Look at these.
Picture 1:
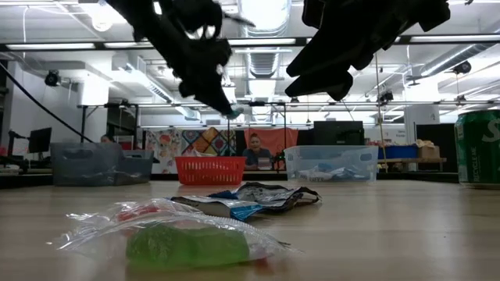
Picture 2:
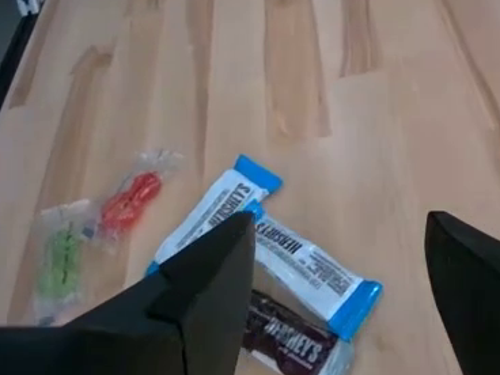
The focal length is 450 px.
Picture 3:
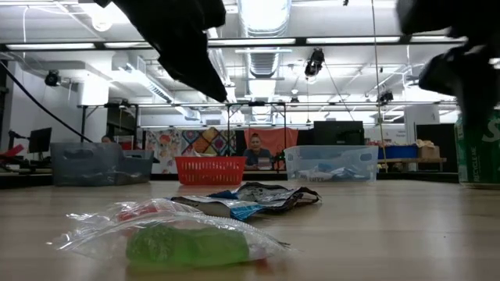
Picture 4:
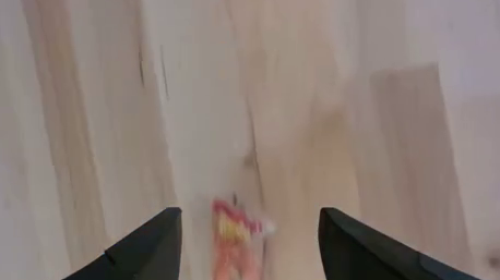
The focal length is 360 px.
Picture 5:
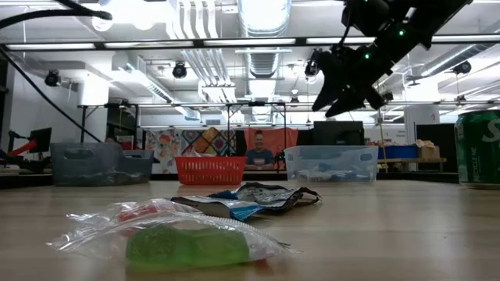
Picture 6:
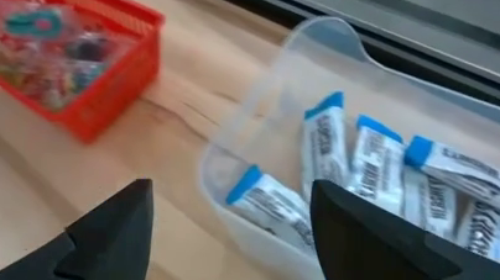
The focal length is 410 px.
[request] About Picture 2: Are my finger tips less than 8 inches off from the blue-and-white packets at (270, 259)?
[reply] Yes
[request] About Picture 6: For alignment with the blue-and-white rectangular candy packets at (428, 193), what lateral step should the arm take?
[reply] Approximately 4.7 inches right.
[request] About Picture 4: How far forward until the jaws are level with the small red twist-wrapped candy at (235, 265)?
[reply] The small red twist-wrapped candy at (235, 265): 1.9 inches.
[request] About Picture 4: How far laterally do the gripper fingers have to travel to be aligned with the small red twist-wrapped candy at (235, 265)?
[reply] Maybe 0.2 inches left.
